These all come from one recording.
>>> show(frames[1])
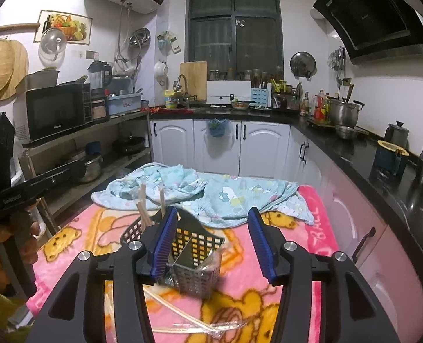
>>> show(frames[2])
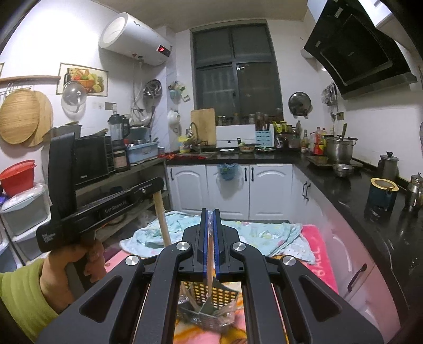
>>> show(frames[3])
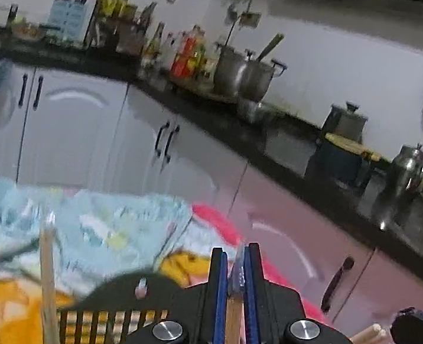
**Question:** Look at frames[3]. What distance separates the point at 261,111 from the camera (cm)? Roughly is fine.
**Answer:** 108

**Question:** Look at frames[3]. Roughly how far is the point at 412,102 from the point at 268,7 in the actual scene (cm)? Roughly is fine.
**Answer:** 92

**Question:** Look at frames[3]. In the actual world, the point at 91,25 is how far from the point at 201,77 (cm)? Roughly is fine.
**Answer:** 67

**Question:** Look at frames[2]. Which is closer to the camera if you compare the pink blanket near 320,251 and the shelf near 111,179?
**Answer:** pink blanket

